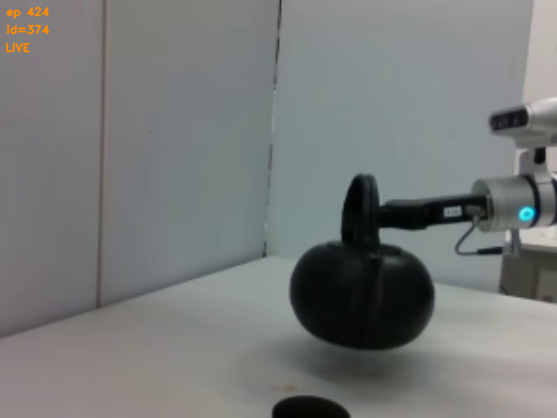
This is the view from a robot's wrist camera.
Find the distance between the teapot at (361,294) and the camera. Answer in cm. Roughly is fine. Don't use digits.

Forty-two centimetres.

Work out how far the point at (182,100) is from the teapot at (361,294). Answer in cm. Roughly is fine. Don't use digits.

Forty-two centimetres.

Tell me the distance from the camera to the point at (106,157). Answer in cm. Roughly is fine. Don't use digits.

Sixty-one centimetres.

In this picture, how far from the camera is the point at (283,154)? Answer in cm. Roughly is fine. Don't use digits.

Ninety-five centimetres.

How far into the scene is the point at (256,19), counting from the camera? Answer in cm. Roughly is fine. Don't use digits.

Eighty-six centimetres.

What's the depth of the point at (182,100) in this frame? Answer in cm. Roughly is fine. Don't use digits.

Seventy-two centimetres.

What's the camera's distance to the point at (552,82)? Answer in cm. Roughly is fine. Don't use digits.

Two hundred centimetres.

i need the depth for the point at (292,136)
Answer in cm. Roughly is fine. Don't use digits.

Ninety-four centimetres.

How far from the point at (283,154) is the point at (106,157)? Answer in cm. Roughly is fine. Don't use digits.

Forty centimetres.

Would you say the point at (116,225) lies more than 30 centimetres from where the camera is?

Yes.

